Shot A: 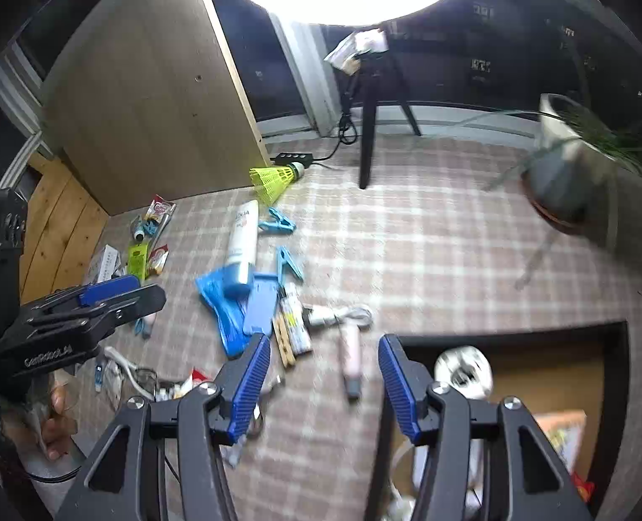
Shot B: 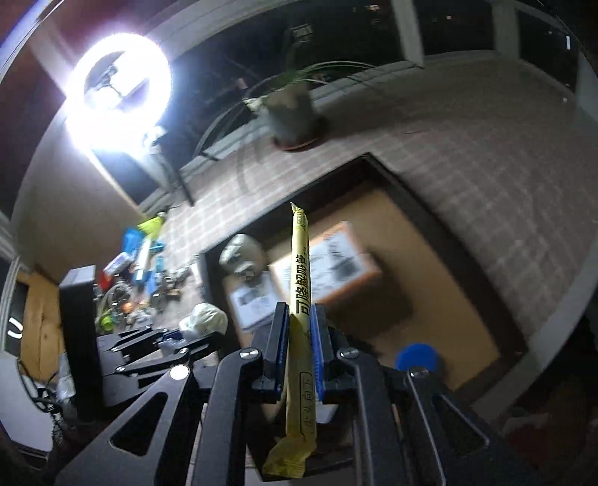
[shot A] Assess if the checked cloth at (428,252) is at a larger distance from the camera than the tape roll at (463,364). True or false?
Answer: true
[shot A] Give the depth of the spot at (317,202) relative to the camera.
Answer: about 14.4 inches
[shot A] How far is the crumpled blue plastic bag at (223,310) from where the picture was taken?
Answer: about 11.8 inches
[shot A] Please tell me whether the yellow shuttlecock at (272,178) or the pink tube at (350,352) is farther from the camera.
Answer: the yellow shuttlecock
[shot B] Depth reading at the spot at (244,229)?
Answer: about 13.7 inches
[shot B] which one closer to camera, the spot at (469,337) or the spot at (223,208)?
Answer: the spot at (469,337)
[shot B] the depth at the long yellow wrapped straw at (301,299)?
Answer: about 5.2 inches
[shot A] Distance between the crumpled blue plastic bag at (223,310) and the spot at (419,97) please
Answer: about 17.7 inches
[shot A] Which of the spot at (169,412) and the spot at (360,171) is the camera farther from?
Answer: the spot at (360,171)
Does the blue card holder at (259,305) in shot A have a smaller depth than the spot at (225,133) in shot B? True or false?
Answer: true
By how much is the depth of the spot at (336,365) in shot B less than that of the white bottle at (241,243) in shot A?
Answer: 10.1 inches
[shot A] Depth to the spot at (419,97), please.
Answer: about 13.9 inches
